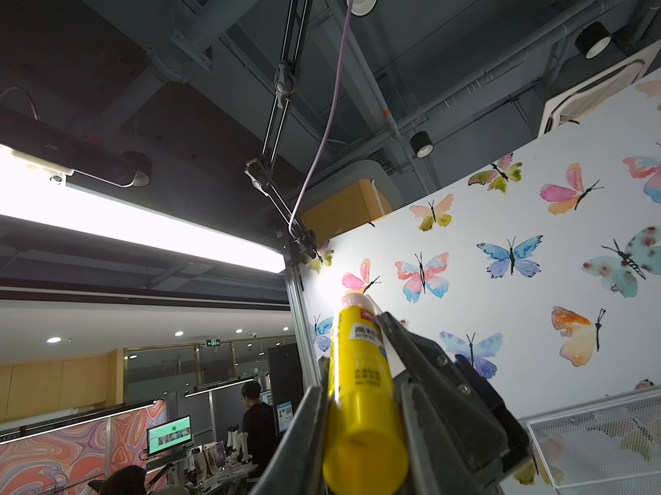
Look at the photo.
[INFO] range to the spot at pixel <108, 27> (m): 1.81
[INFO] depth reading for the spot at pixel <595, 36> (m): 1.84
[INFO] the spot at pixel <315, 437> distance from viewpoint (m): 0.08
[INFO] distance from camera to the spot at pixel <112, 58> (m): 1.94
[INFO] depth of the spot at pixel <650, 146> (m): 0.52
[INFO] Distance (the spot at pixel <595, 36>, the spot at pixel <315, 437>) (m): 3.03
